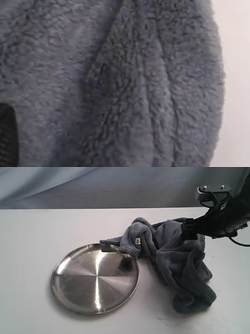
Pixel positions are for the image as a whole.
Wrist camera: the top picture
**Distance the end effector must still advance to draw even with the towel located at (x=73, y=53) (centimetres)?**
About 2.1 centimetres

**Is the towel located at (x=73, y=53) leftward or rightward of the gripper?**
Left

